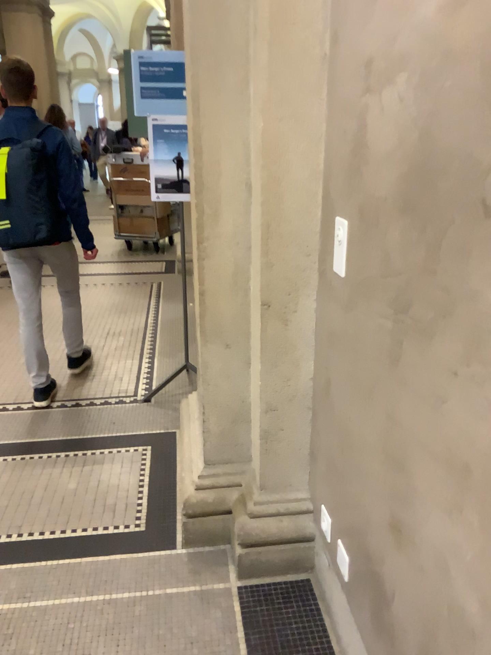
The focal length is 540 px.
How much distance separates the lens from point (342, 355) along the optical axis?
56.1 inches

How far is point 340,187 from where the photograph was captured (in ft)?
4.47

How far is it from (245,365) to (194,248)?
442 millimetres

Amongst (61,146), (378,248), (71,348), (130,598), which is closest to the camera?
(378,248)

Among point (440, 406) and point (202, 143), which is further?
point (202, 143)

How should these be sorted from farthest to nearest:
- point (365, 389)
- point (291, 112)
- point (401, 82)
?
point (291, 112) → point (365, 389) → point (401, 82)

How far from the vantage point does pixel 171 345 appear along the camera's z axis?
3604 mm

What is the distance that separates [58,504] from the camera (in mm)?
2227

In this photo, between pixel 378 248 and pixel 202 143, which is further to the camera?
pixel 202 143

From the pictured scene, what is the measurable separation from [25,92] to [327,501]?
2.42 metres

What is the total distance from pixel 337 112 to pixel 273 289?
1.70ft

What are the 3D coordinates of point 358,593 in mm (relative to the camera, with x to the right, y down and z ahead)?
(288, 691, 1396)

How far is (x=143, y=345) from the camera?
383 centimetres

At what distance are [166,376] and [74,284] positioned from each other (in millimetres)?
778

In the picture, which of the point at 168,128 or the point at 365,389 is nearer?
the point at 365,389

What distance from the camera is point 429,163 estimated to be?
2.93 feet

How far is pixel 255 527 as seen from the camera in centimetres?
183

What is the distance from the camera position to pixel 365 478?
129 centimetres

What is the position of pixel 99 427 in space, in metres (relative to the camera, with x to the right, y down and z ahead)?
(-0.76, 0.53, 2.80)

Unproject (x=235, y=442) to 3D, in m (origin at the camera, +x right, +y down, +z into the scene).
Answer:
(-0.04, 0.43, 1.98)

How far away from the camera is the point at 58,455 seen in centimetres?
256

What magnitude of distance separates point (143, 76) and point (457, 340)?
2.35 meters

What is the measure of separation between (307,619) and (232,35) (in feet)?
5.79
